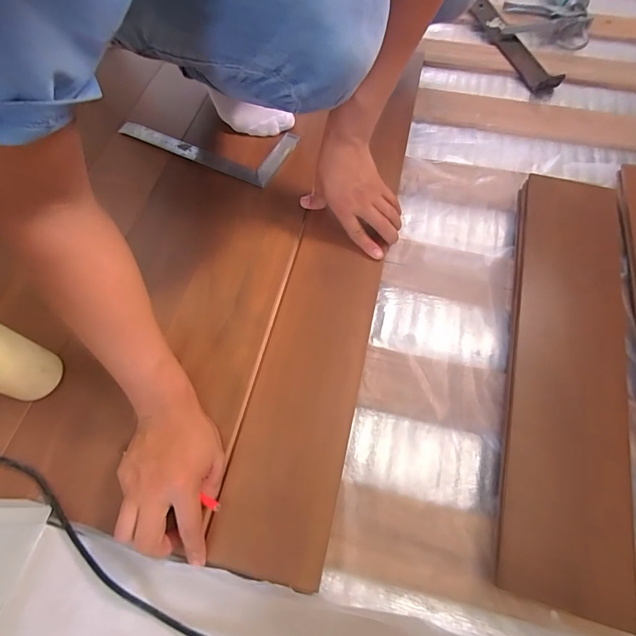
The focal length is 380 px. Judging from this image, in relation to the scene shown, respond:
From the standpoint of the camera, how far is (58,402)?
17.73 inches

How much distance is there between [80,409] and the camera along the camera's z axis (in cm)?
44.6

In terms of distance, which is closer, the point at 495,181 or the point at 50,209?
the point at 50,209

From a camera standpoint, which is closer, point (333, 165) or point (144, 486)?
point (144, 486)

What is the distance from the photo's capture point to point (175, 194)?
23.76 inches

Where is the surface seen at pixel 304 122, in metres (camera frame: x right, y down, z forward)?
(-0.024, -0.335, 0.643)

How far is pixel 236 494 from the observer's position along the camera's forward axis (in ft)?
1.330

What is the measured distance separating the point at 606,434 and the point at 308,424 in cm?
32.7

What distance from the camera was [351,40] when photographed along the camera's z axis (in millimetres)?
318

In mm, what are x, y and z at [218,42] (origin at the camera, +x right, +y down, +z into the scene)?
(-88, -245, 334)

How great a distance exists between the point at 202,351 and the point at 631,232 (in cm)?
61.4

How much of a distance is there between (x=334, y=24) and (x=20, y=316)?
491mm

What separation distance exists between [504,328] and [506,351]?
1.25 inches

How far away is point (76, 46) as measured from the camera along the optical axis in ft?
0.722

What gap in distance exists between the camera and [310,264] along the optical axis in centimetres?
52.5

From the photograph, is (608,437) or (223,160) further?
(223,160)

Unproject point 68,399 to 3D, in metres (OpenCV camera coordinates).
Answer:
(-0.301, 0.098, 0.452)

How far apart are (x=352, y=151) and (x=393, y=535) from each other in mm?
455

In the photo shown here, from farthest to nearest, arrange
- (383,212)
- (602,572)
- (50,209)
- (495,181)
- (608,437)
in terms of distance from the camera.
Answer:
(495,181)
(383,212)
(608,437)
(602,572)
(50,209)

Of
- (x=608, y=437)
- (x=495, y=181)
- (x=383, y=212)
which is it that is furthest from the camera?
(x=495, y=181)

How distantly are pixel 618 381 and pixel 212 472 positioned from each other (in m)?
0.467

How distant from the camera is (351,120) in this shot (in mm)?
446

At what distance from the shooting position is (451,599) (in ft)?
1.231
